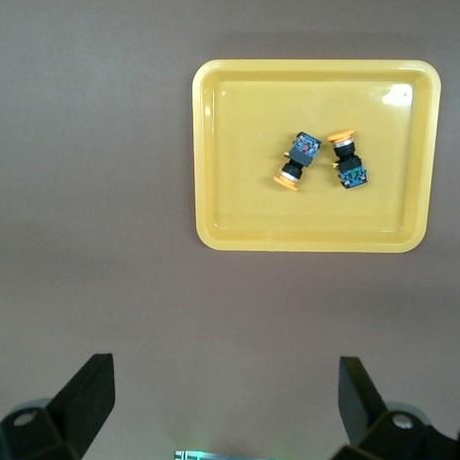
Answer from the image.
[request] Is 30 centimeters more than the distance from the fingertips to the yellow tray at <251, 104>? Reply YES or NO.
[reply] NO
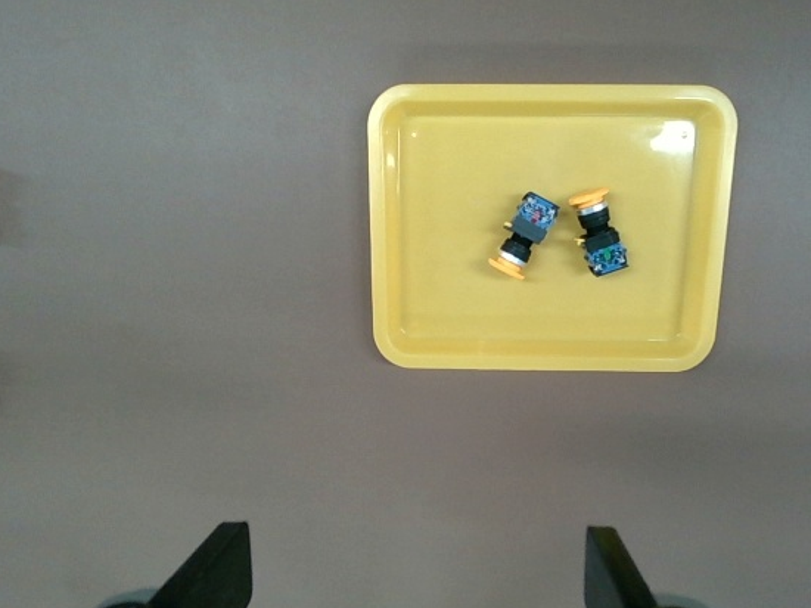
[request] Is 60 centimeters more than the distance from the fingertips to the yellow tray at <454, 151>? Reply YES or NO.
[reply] YES
